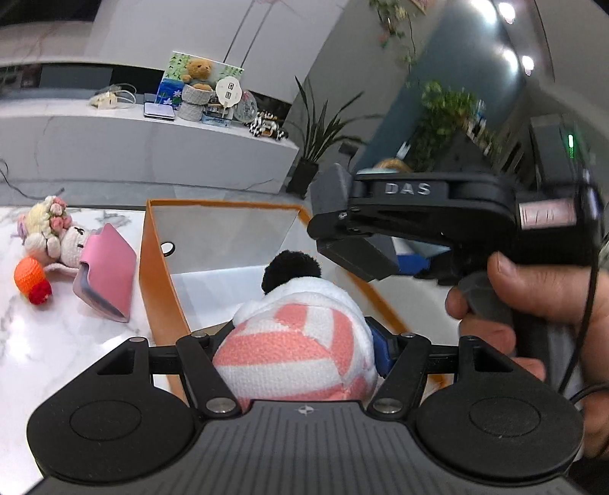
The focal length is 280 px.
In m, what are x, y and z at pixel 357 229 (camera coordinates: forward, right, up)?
(0.159, 0.029, 0.014)

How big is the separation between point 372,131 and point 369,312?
193.7 centimetres

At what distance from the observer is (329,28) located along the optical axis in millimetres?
1209

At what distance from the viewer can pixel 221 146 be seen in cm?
122.0

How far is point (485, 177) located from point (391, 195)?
4.6 centimetres

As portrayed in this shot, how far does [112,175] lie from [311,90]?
116.7 cm

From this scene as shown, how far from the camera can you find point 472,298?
0.130 meters

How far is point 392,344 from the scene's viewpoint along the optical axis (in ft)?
0.343

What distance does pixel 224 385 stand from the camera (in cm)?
6.8

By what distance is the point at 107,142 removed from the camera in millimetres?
900

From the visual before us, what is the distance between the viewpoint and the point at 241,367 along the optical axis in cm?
7.8

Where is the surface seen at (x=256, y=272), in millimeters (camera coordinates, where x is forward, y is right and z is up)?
(414, -72, -27)

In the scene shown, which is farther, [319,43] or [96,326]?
[319,43]

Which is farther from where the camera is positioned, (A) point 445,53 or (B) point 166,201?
(A) point 445,53

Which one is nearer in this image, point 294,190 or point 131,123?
point 131,123

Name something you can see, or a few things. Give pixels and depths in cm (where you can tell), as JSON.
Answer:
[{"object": "orange-walled storage box", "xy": [159, 289], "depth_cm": 21.1}, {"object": "orange-red knitted toy", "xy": [31, 274]}, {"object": "pink case", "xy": [107, 266], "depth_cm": 24.9}, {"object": "pink-and-white striped plush toy", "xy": [292, 342], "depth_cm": 8.4}]

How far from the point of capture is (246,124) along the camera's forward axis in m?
1.364

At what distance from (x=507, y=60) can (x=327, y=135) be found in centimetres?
241.4
